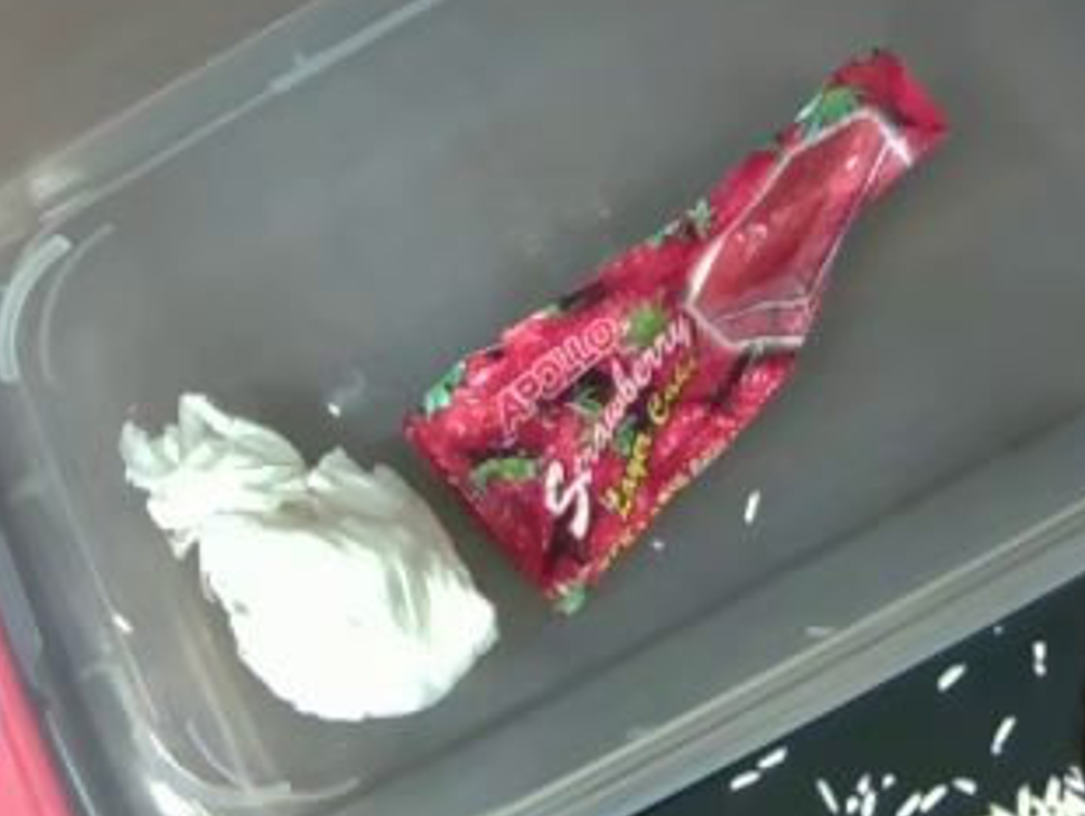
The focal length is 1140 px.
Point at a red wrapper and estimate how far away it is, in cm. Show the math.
Position in the image: (568, 425)
Edge pixels: (481, 521), (914, 87)
Span in pixels = sqrt((914 - 481)^2 + (521 - 87)^2) = 613 px
Actual span: about 13.5 cm
Depth = focal length * actual span / span in pixels = 1140 * 13.5 / 613 = 25.1 cm
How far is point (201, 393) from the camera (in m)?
0.272
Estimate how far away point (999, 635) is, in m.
0.235
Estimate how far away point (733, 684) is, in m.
0.156
